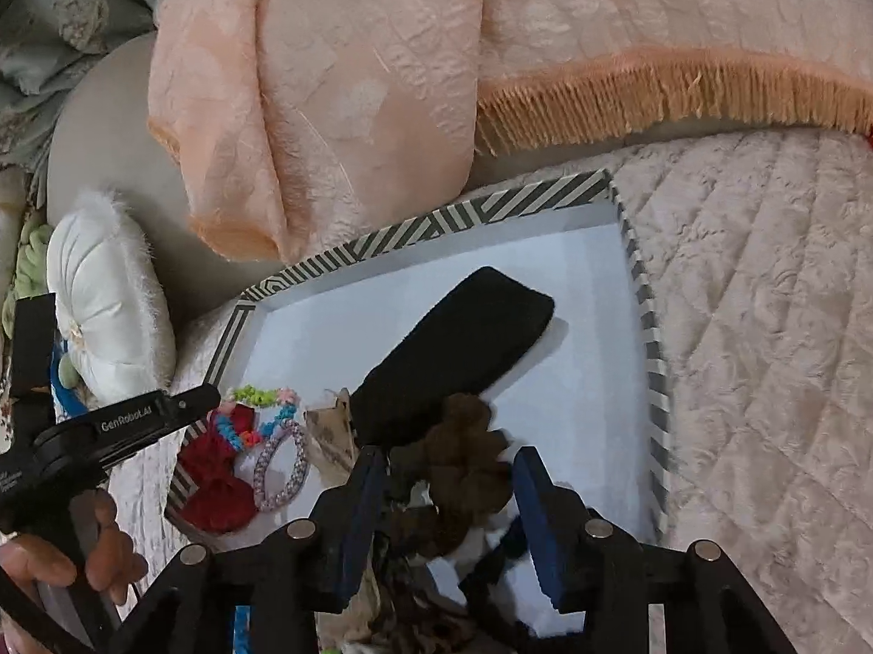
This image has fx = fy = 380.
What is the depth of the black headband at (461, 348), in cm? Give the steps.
True span ≈ 10.5 cm
Opposite edges: (364, 446), (524, 286)
Span in the image = √((524 − 364)² + (446 − 286)²) = 226 px
Depth = focal length × true span / span in the image = 380 × 10.5 / 226 = 17.7 cm
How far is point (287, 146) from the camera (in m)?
0.267
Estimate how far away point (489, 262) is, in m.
0.221
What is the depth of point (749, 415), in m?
0.111
